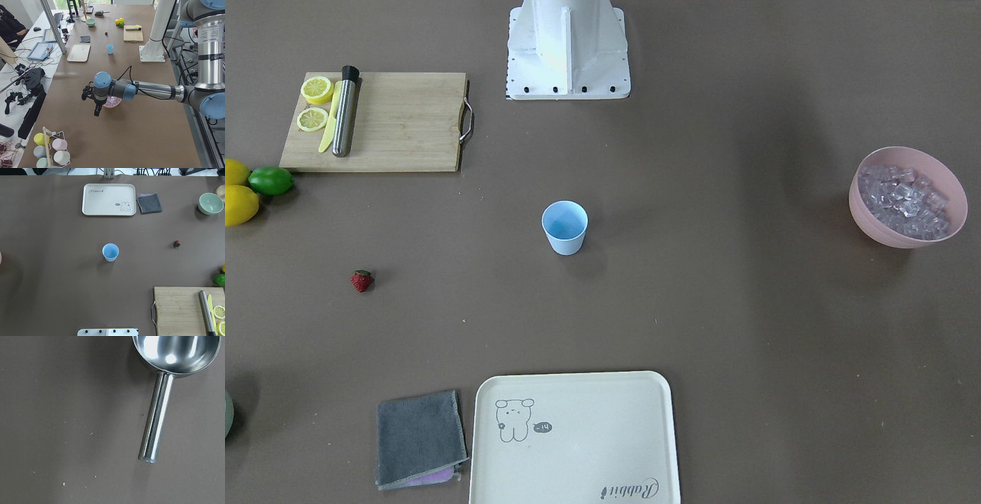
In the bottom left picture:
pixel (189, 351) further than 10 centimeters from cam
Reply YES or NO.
YES
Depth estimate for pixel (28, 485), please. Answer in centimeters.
~38 centimeters
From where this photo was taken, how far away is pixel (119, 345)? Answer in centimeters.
~38 centimeters
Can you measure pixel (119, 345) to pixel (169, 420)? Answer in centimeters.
~11 centimeters
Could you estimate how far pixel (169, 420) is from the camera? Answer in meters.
~0.39 meters
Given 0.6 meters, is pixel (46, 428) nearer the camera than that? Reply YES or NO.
YES
